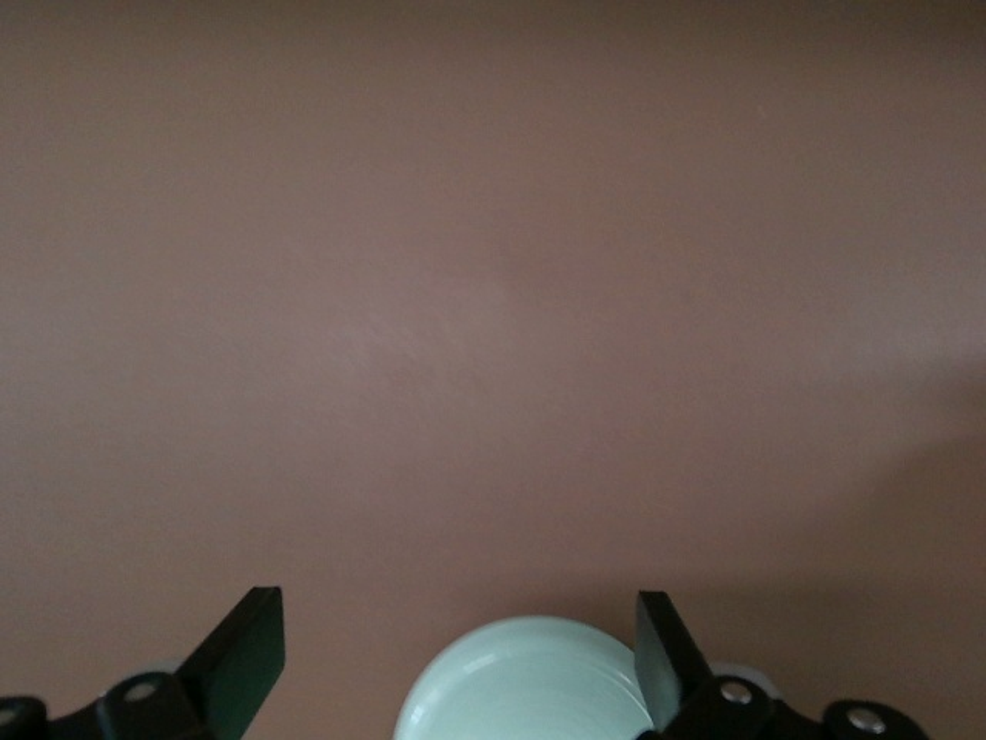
<question>To center the gripper's aim on the pale green plate seen at (x=526, y=677), which vertical direction in the camera picture?</question>
<answer>down</answer>
<question>how much to nudge the hand left or right for the pale green plate seen at (x=526, y=677)
Measure in inches.</question>
<answer>right 1.0 inches</answer>
<question>Suppose you drive the end effector forward by 10 inches. Would you still come up short of the pale green plate seen at (x=526, y=677)?</question>
<answer>no</answer>
